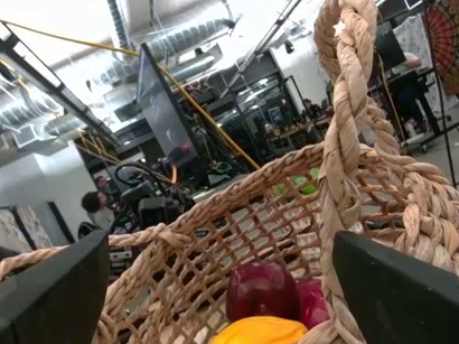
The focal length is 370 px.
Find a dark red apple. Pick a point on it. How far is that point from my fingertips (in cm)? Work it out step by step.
Where the fingertips would meet: at (228, 243), depth ≈ 10.9 cm
Dark red apple: at (261, 295), depth ≈ 34.8 cm
Forward = object depth - fingertip depth = 34.8 - 10.9 = 23.9 cm
Right of the fingertips ≈ 5.5 cm
Down from the fingertips ≈ 9.0 cm
Distance = sqrt(forward^2 + right^2 + down^2) = sqrt(23.9^2 + 5.5^2 + 9.0^2) = 26.1 cm
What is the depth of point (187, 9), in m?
4.698
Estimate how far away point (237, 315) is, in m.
0.353
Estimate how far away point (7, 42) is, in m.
2.374
